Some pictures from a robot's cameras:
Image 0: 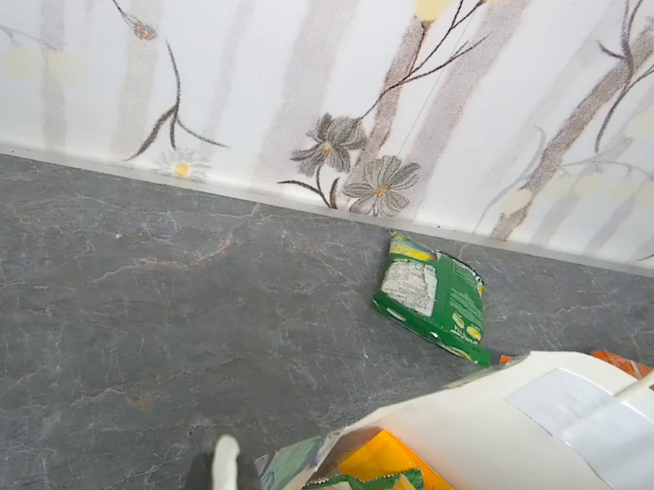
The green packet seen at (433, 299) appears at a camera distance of 584 millimeters.
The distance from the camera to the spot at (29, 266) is 439 millimeters.
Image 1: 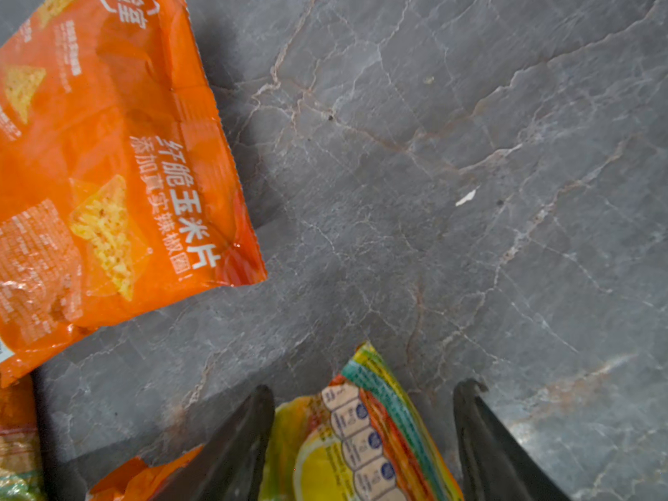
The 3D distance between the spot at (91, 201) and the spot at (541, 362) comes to 172 millimeters.
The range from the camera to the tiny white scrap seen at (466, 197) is 105 millimeters.
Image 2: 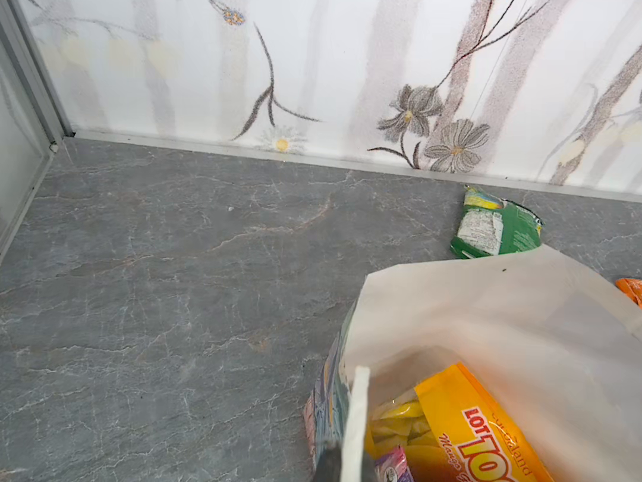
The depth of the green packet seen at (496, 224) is 543 millimeters.
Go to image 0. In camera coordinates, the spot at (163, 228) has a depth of 538 millimeters.
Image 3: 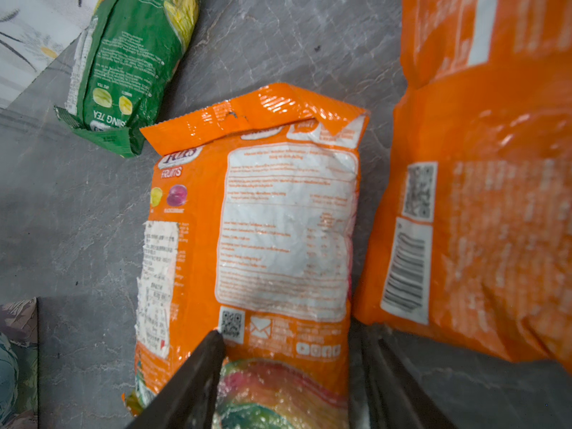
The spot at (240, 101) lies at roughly 110 millimeters from the camera.
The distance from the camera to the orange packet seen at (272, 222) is 95 millimeters.
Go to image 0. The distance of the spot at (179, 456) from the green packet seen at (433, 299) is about 323 millimeters.
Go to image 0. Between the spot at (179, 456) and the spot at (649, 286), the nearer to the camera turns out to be the spot at (179, 456).
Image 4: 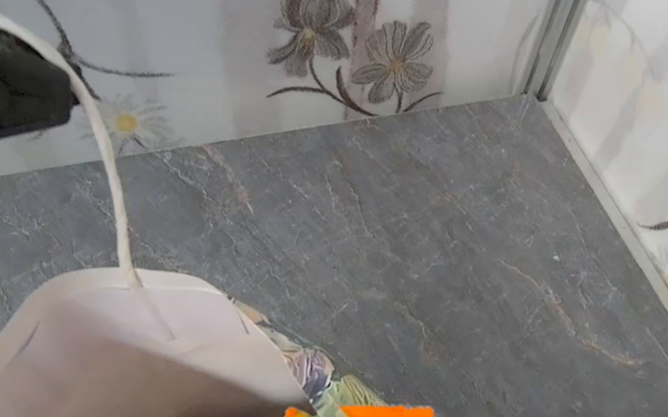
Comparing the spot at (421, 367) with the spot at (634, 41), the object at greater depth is the spot at (634, 41).
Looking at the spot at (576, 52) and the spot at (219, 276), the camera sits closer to the spot at (219, 276).
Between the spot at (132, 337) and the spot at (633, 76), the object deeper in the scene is the spot at (633, 76).
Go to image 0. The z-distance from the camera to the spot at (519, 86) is 633 millimeters.
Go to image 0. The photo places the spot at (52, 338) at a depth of 408 millimeters.
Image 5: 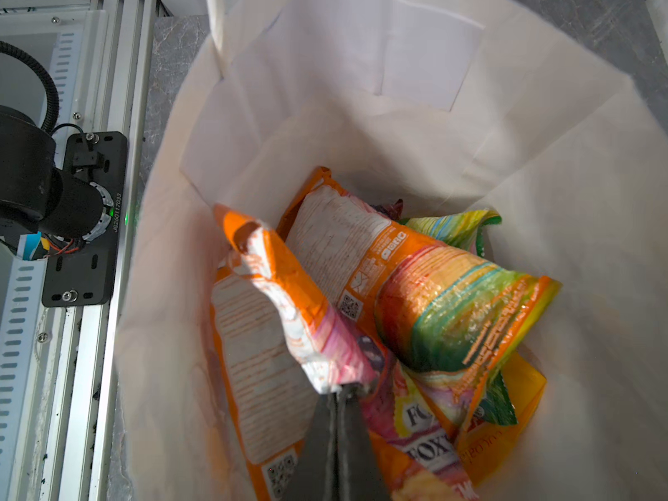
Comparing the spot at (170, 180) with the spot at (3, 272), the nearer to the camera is the spot at (170, 180).
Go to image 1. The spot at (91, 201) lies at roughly 112 millimeters from the camera.
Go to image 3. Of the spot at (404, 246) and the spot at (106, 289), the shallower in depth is the spot at (404, 246).
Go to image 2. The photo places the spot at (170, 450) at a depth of 377 millimeters.
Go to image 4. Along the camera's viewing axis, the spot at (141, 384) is 281 millimeters out.
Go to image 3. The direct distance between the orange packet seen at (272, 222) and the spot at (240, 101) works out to 56 millimeters.
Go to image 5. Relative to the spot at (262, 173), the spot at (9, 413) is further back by 173 millimeters.
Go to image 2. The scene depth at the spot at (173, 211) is 523 millimeters.
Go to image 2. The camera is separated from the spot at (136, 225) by 504 millimeters.
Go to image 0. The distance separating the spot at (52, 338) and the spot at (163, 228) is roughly 176 millimeters.
